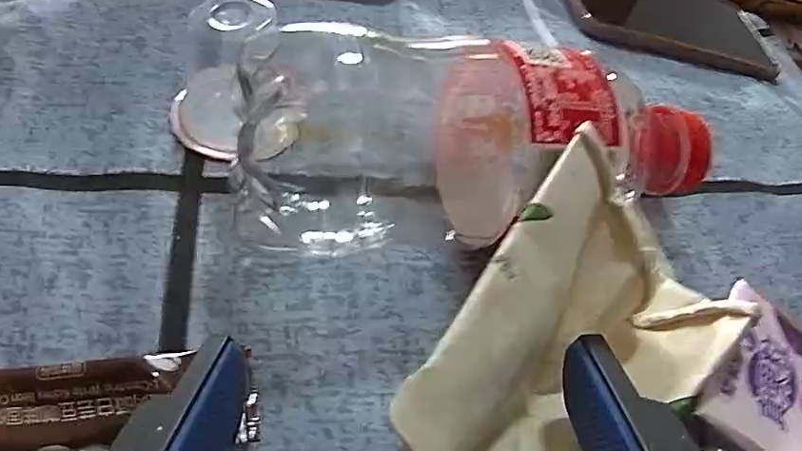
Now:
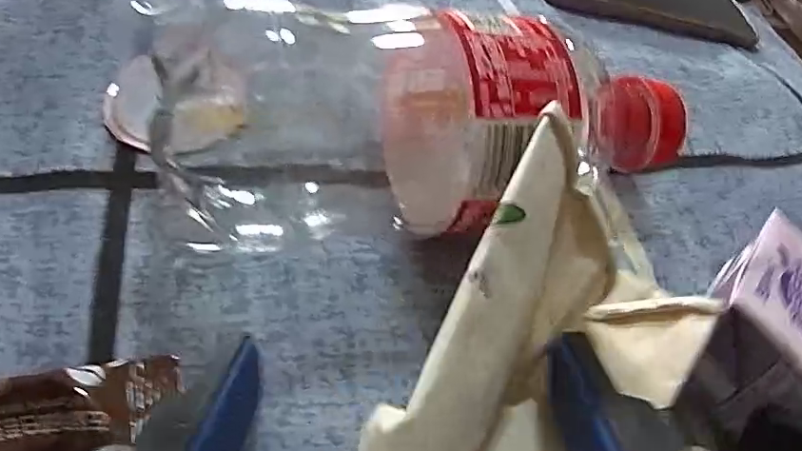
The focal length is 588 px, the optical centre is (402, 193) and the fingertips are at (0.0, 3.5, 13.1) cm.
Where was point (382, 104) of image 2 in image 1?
[435, 125]
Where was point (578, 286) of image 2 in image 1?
[613, 290]
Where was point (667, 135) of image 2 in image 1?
[694, 163]
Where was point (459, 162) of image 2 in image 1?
[509, 182]
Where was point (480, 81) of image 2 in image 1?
[535, 110]
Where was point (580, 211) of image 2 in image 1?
[616, 223]
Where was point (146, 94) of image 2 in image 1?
[212, 105]
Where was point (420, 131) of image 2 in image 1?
[471, 152]
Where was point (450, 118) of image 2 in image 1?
[499, 141]
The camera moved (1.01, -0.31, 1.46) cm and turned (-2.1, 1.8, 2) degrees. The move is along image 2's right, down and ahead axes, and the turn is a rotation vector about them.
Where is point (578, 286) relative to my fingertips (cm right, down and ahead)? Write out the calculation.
In image 1: (613, 290)
Lens distortion: small
Corrected for the turn = (613, 290) rotated by (2.1, -1.8, -2) degrees = (594, 260)
Parallax in y = 260 − 286 = -26 px
Pixels from centre = 260 − 193 = 67 px
Depth = (focal length × move down − pixels from centre × move ahead) / parallax = (588 × (-0.31) − 67 × 1.46) / (-26) = (-182.28 − 97.82) / (-26) = -280.1 / (-26) = 10.8 cm
Right of the camera ≈ 3.4 cm
Down from the camera ≈ 1.8 cm
Offset = (right, down, depth) − fingertips = (3.4, 1.8, 10.8) − (0.0, 3.5, 13.1) = (3.4, -1.7, -2.3) cm
Between the fingers? no
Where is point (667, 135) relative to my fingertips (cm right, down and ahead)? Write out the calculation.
In image 1: (694, 163)
Lens distortion: too large to triangulate
Depth ≈ 17.4 cm
Right of the camera ≈ 8.5 cm
Down from the camera ≈ -1.9 cm
Offset = (right, down, depth) − fingertips = (8.5, -1.9, 17.4) − (0.0, 3.5, 13.1) = (8.5, -5.4, 4.3) cm
Between the fingers? no
